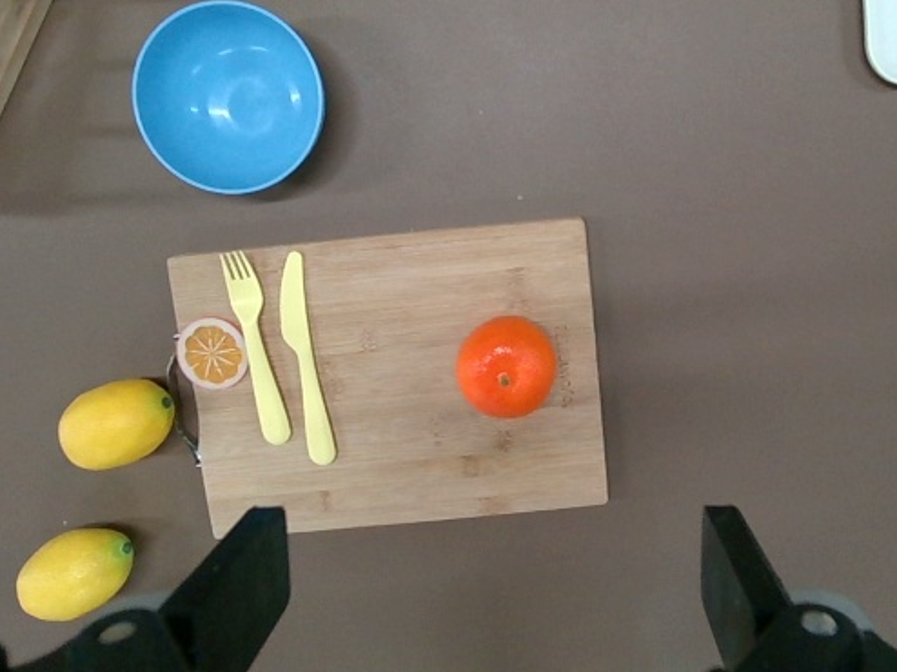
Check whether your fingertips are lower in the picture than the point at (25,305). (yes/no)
Yes.

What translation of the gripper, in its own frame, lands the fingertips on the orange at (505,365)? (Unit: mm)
Shift 16 mm left, 44 mm down and 332 mm forward.

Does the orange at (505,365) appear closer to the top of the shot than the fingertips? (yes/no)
Yes.

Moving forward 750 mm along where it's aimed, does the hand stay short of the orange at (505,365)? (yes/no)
No

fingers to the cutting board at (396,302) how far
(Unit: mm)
407 mm, roughly.

